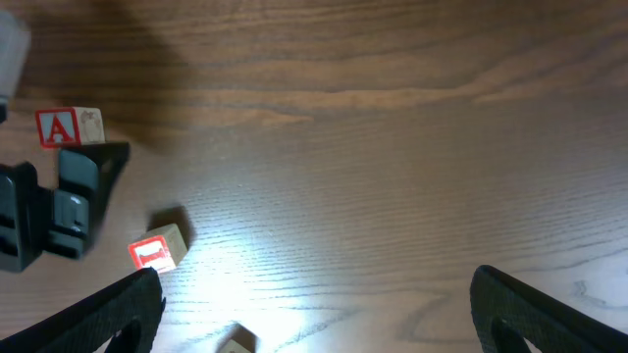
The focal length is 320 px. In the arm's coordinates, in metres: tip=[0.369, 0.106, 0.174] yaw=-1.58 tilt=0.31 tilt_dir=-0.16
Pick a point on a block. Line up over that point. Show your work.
Block: at (69, 126)
Where the gripper would land: (301, 189)
Offset right in the picture: about -0.168 m
Offset up in the picture: about 0.053 m
Picture right, in the arm's axes = (cos(yaw), sin(yaw)) = (cos(-1.58), sin(-1.58)) = (-0.009, -1.000)
Picture up, in the arm's axes = (-sin(yaw), cos(yaw)) = (1.000, -0.009)
Move = offset right * picture right + offset up * picture up = -0.168 * (-0.009, -1.000) + 0.053 * (1.000, -0.009) = (0.055, 0.168) m
Target = tip + move = (0.369, 0.106) + (0.055, 0.168) = (0.424, 0.274) m
Distance to move = sqrt(0.055^2 + 0.168^2) = 0.177 m
Lined up before moving (within 0.02 m)? 0.177 >= 0.02, so no
